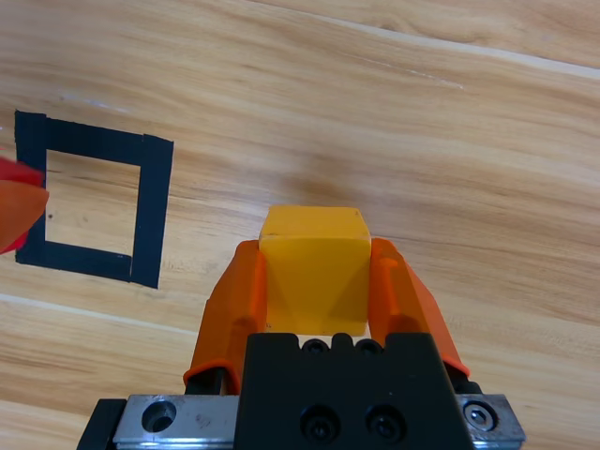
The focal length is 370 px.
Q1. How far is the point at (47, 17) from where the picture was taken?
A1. 0.216 meters.

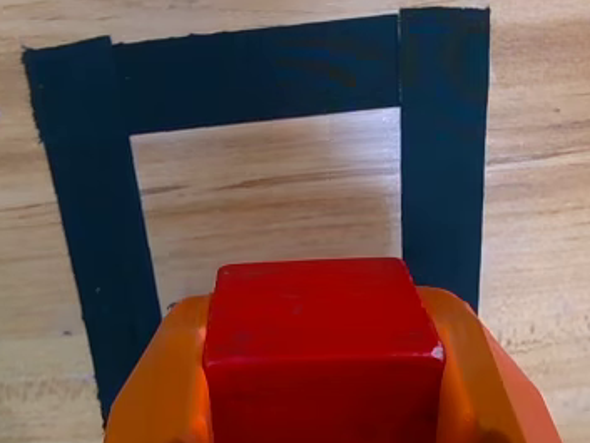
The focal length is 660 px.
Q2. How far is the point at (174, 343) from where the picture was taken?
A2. 0.115 meters.

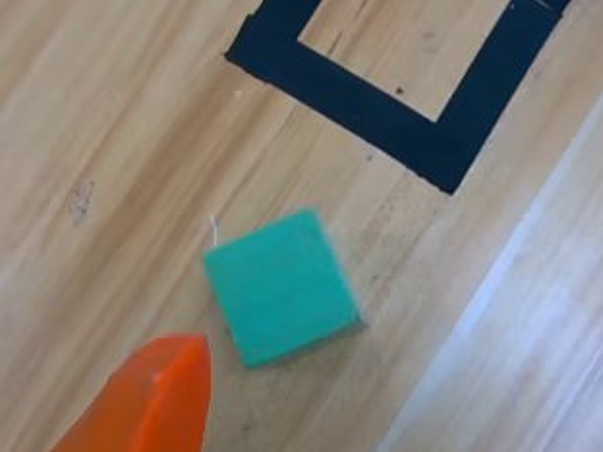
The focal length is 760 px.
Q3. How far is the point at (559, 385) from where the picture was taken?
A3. 0.264 meters.

